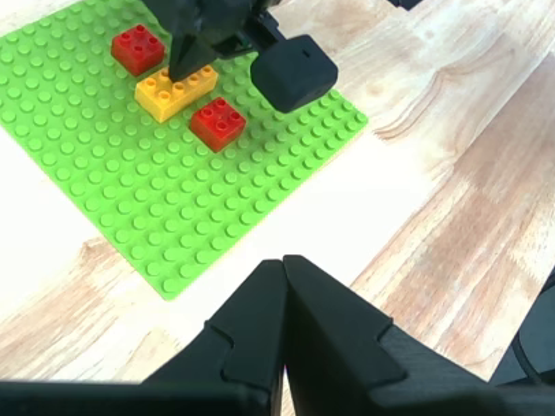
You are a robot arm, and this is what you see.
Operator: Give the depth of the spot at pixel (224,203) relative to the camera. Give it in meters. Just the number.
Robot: 0.404
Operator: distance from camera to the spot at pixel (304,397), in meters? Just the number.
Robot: 0.088
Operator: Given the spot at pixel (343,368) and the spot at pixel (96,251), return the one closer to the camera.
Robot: spot at pixel (343,368)
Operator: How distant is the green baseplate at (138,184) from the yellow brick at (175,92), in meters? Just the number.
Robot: 0.080
